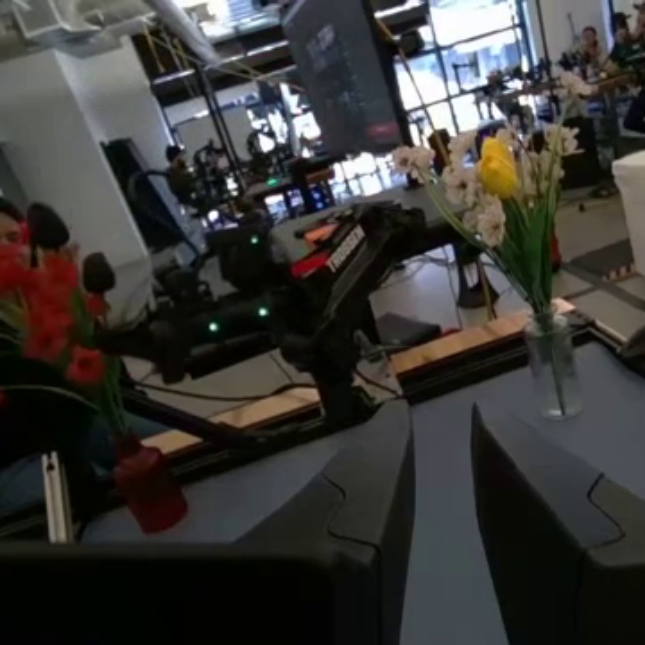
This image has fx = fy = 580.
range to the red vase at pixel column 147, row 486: 68.7 cm
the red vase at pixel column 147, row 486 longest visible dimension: 11.7 cm
